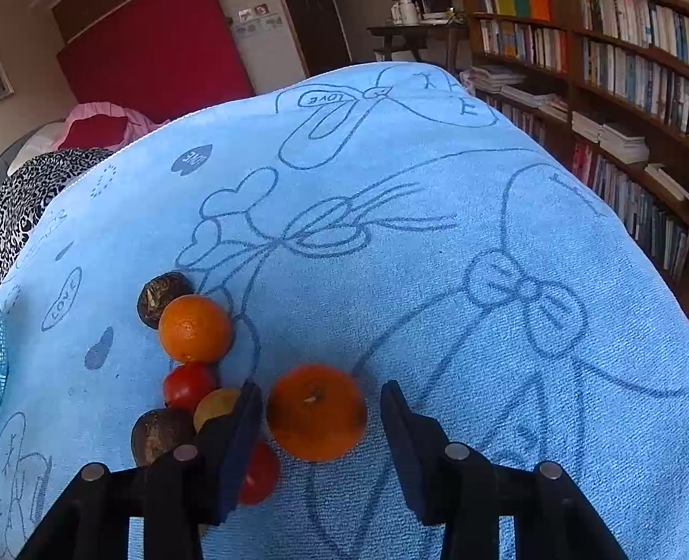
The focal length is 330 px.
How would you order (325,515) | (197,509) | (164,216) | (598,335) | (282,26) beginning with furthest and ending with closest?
1. (282,26)
2. (164,216)
3. (598,335)
4. (325,515)
5. (197,509)

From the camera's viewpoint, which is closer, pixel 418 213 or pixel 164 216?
pixel 418 213

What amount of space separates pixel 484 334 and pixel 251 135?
353 mm

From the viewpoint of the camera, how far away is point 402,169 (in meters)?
0.25

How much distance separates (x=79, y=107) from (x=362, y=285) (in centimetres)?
274.0

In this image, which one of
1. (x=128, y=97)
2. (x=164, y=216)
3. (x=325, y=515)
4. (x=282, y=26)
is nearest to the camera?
(x=325, y=515)

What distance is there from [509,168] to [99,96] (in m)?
3.89

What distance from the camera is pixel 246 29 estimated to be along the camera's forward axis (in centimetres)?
259.6

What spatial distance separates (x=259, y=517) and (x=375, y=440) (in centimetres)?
6.0

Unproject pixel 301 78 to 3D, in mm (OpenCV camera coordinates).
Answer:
(-435, -2273, 3142)

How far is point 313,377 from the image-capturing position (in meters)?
0.12

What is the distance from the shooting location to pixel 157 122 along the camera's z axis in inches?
106.68

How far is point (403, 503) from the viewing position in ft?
0.33

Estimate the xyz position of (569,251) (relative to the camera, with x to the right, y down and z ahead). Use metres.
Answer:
(0.135, -0.019, 0.161)

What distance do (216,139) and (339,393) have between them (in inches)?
16.07

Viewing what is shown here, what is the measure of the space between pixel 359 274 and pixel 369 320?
0.03m

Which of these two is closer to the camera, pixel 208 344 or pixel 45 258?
pixel 208 344

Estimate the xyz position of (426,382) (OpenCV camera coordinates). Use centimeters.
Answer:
(3.6, 4.4, 13.3)

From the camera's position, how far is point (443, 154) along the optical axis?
0.825 feet

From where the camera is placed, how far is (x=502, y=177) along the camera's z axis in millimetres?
217

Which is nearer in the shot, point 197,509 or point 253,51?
point 197,509

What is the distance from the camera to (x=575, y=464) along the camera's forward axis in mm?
91

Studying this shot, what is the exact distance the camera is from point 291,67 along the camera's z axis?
9.916 feet
